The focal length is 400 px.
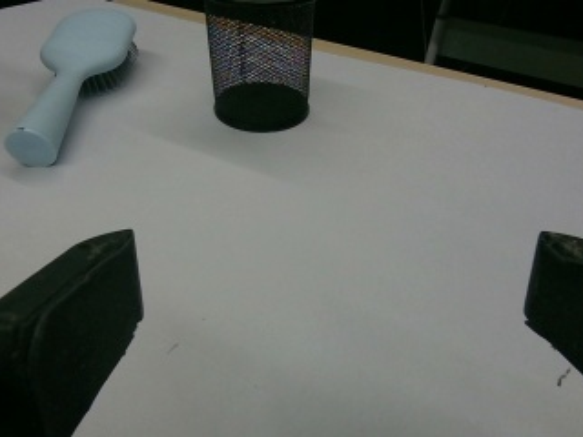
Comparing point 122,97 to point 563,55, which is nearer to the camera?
point 122,97

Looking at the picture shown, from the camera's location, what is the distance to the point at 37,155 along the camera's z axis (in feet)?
0.875

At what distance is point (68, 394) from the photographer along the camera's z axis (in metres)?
0.063

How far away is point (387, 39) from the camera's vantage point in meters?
1.722

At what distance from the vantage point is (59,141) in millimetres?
277

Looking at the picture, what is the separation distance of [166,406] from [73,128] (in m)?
0.245

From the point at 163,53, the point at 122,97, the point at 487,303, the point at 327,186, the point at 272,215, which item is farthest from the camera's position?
the point at 163,53

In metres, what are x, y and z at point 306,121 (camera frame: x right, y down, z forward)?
(0.013, -0.083, 0.336)

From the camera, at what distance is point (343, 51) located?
1.710 ft

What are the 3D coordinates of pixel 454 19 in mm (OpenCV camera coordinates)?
(630, -770, 1511)

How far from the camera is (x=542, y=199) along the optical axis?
0.269m

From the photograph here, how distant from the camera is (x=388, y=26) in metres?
1.685

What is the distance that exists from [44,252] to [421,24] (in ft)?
5.744

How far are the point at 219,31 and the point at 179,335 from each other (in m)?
0.209

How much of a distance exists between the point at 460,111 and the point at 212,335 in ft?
0.988

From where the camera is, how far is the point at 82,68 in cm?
32.7

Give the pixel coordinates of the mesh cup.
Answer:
(263, 62)

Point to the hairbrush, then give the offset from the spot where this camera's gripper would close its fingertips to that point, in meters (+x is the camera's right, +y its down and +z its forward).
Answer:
(75, 73), offset (-0.185, -0.124, 0.209)

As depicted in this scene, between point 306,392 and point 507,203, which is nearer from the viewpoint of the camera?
point 306,392
